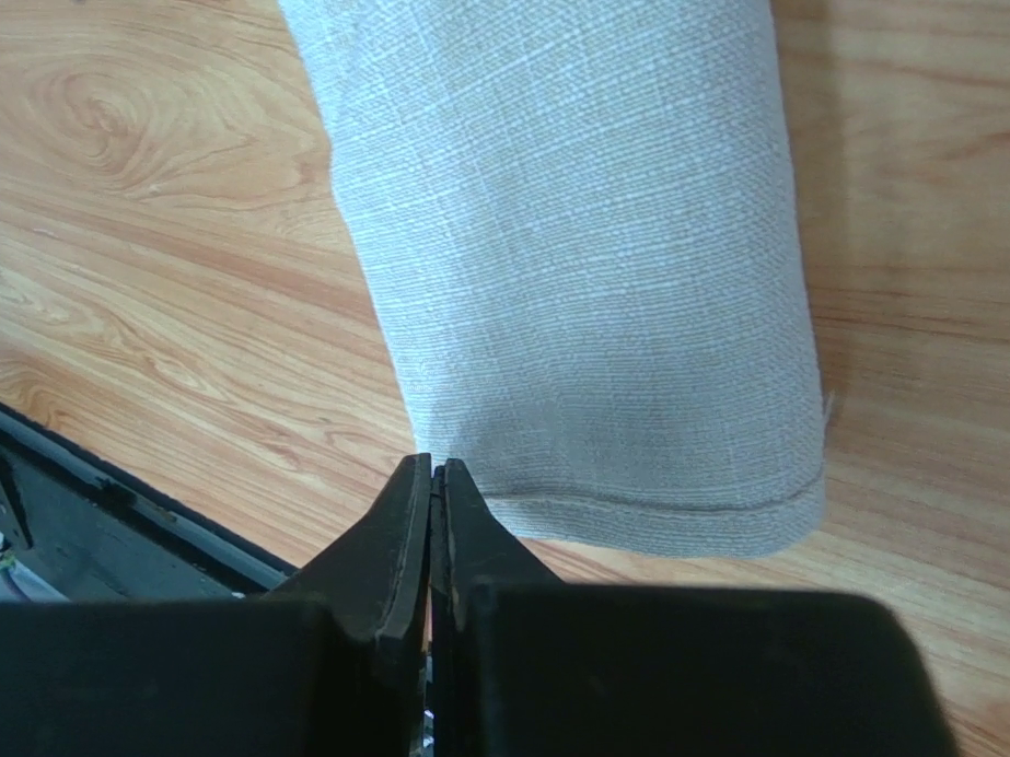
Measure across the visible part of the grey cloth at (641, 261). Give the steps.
Physical size ≈ 8.1 cm
Opposite edges: (373, 297), (797, 241)
Size in pixels = √((797 - 373)² + (297 - 241)²) = 428 px
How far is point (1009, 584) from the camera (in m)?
0.127
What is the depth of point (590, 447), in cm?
13.8
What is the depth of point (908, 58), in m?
0.102
